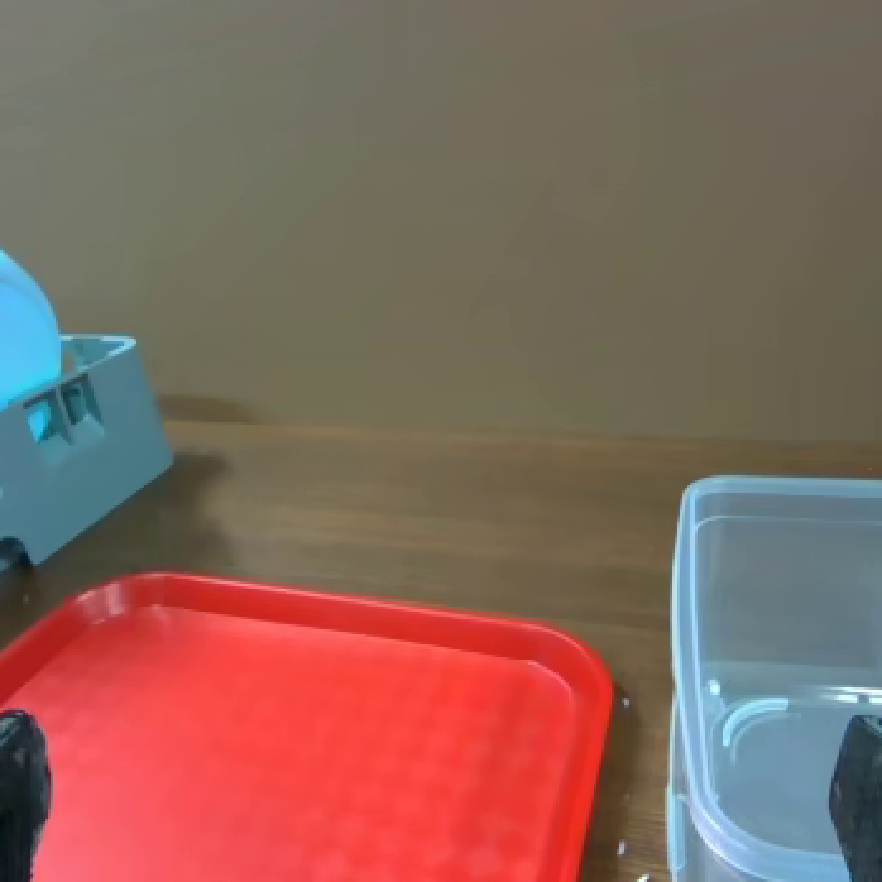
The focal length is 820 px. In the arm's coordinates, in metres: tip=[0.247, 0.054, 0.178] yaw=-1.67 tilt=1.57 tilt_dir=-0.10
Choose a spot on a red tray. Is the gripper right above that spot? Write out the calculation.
Red tray: pixel (327, 749)
Where the gripper would land: below the image
Error right in the image: about -0.063 m
Error up in the image: about 0.194 m
Image right, in the arm's axes = (cos(yaw), sin(yaw)) = (cos(-1.67), sin(-1.67)) = (-0.099, -0.995)
Image up, in the arm's axes = (-sin(yaw), cos(yaw)) = (0.995, -0.099)
Move = error right * image right + error up * image up = -0.063 * (-0.099, -0.995) + 0.194 * (0.995, -0.099) = (0.199, 0.043) m
Goal = tip + move = (0.247, 0.054) + (0.199, 0.043) = (0.446, 0.097) m
Length of the move = sqrt(0.199^2 + 0.043^2) = 0.204 m
Lined up (within 0.02 m)? 0.204 >= 0.02, so no
